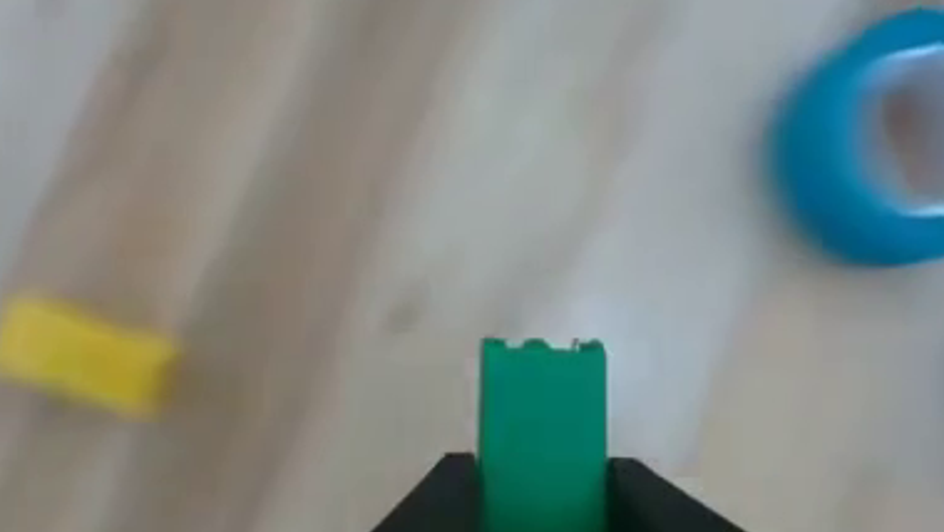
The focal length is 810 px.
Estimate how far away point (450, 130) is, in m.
0.209
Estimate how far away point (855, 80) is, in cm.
19.2
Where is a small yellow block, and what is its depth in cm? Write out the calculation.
Location: (98, 361)
Endpoints: (68, 397), (92, 316)
Apparent size = sqrt((92 - 68)**2 + (397 - 316)**2) = 84 px
Physical size ~ 1.9 cm
Distance = focal length * physical size / apparent size = 810 * 1.9 / 84 = 18.3 cm
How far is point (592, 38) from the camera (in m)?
0.213
